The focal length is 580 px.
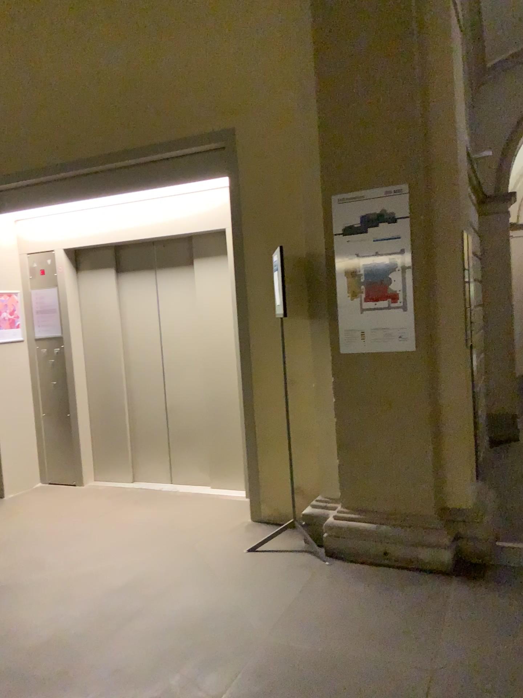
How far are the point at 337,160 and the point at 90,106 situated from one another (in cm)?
217

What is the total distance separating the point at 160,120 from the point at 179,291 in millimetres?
1366

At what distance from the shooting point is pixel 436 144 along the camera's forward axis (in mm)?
3199

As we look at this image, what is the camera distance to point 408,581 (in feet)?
9.83

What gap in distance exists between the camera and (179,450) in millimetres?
4945

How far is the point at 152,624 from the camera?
2.73m

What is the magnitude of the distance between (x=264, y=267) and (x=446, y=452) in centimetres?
163

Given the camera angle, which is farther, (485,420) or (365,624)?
(485,420)

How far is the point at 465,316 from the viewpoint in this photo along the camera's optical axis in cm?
345

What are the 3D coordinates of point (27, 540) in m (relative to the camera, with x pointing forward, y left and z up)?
(3.89, 1.57, -1.33)

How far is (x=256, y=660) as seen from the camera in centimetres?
242

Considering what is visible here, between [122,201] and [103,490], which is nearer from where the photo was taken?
[122,201]

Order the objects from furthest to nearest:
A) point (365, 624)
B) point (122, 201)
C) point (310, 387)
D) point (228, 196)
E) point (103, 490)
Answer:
point (103, 490), point (122, 201), point (228, 196), point (310, 387), point (365, 624)

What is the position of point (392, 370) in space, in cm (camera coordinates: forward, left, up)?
(327, -75, -17)

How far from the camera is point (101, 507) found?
14.7 feet

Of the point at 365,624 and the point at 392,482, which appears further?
the point at 392,482

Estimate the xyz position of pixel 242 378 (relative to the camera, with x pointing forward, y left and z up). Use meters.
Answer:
(3.94, 0.12, -0.26)

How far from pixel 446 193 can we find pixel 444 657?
232 centimetres

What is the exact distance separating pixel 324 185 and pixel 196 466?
2650 millimetres

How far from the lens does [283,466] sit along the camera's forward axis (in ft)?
12.9

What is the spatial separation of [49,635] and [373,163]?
2893 millimetres

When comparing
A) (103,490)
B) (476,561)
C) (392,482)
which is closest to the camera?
(476,561)

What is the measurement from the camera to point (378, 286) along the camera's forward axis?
10.6 feet
